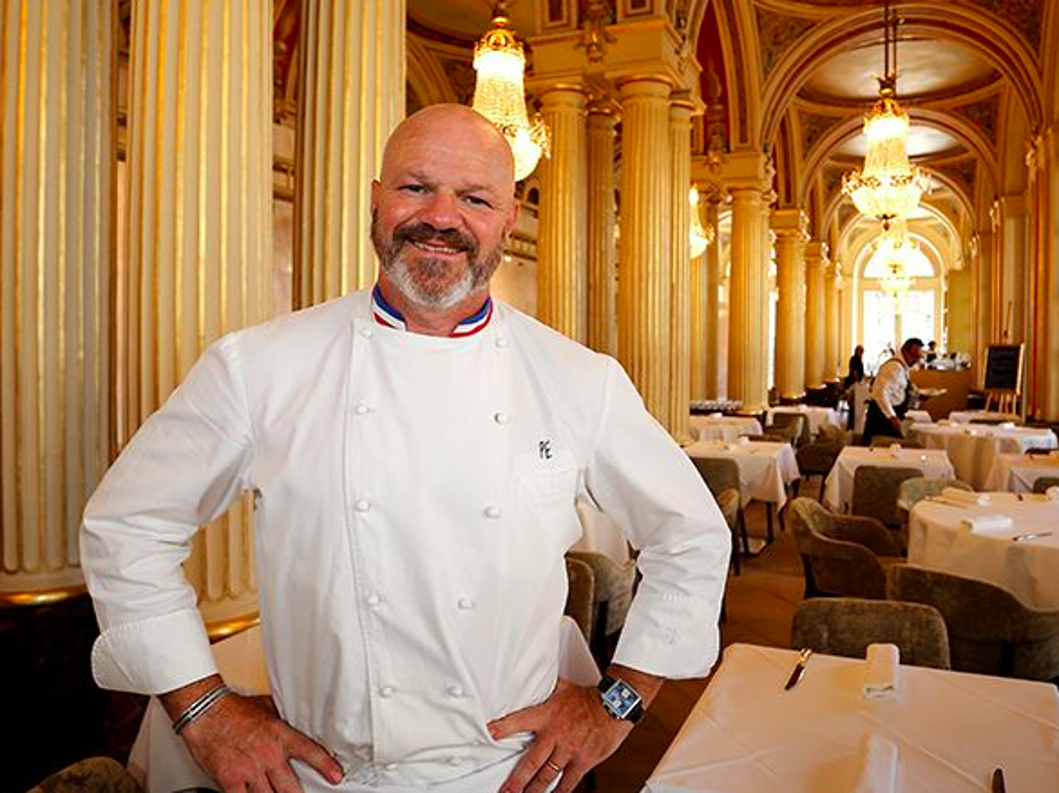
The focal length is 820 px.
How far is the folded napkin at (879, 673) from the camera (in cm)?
193.7
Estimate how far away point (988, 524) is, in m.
3.626
